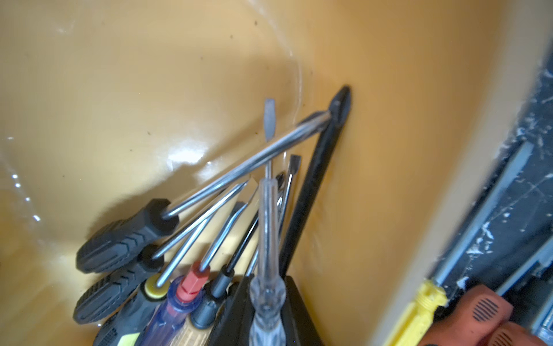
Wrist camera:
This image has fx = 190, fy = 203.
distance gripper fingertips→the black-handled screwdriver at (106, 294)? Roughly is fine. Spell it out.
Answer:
Eleven centimetres.
